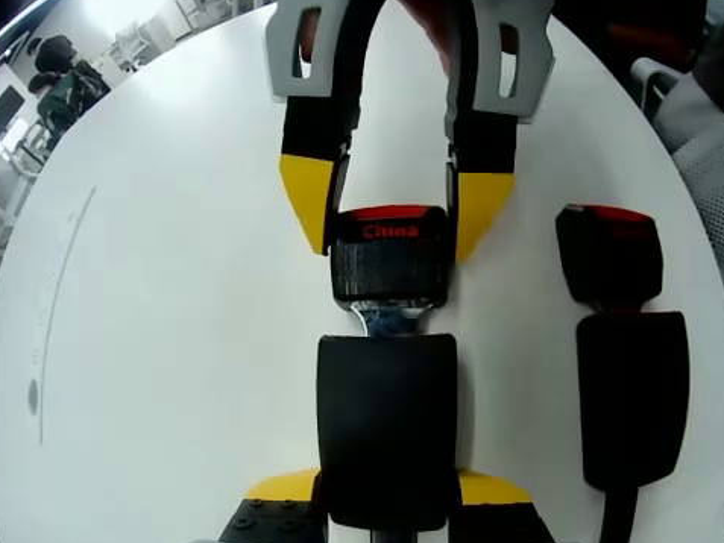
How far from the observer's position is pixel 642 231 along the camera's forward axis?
0.11 metres

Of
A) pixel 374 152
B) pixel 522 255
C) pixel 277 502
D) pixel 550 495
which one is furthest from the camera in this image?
pixel 374 152

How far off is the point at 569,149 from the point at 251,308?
0.707ft

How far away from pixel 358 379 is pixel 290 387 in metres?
0.05

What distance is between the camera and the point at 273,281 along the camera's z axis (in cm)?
16.4

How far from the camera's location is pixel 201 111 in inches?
10.18

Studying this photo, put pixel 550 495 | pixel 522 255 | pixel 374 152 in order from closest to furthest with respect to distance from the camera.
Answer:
1. pixel 550 495
2. pixel 522 255
3. pixel 374 152

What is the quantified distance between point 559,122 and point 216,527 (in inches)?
12.96

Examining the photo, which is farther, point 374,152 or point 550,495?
point 374,152

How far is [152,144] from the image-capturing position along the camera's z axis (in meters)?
0.26

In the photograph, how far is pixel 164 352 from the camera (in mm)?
162

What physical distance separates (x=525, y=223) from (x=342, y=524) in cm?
16.2

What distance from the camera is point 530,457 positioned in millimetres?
107

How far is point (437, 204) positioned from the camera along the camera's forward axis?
164mm

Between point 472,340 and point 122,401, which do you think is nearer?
point 472,340

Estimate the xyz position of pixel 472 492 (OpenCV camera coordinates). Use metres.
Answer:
(0.032, 0.064, 0.074)

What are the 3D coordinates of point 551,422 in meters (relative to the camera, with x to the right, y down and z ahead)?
(0.083, 0.064, 0.112)

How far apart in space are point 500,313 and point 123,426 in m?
0.23

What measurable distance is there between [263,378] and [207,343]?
0.136ft

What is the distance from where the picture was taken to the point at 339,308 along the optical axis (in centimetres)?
15.1

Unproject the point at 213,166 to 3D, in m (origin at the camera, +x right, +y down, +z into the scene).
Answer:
(-0.112, -0.082, 0.215)

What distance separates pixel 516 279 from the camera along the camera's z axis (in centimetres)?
14.0

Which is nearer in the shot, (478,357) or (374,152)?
(478,357)
